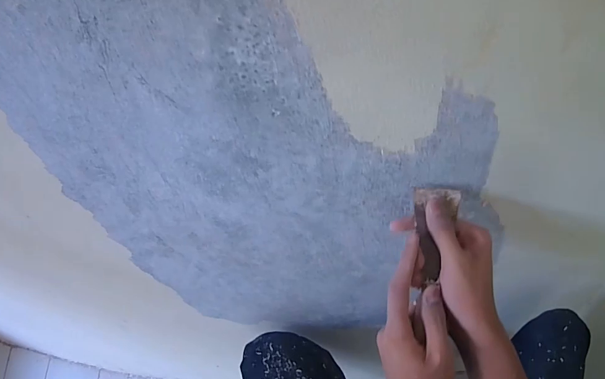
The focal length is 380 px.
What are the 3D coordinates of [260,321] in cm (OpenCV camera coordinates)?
(-8.2, 24.9, 68.8)

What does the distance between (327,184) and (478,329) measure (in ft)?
0.672

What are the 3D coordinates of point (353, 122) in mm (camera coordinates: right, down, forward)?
(43, -56, 315)

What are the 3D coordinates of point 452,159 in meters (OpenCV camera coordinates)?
(0.143, -0.026, 0.344)

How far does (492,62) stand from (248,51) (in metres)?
0.189

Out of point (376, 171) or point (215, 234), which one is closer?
point (376, 171)

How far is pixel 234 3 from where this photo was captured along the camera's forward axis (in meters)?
0.238

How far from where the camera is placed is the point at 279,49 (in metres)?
0.265

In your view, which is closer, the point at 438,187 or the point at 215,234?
the point at 438,187

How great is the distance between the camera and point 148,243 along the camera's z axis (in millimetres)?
484

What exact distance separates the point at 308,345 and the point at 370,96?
1.552 ft

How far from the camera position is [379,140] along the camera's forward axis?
0.328 meters

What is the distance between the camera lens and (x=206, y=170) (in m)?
0.368

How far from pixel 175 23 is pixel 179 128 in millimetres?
103

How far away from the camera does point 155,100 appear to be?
11.99 inches

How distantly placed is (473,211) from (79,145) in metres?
0.433

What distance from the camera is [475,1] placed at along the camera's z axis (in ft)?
0.727

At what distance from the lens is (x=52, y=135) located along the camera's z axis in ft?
1.119

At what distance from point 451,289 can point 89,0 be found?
1.283ft

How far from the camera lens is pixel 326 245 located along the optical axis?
46.2cm
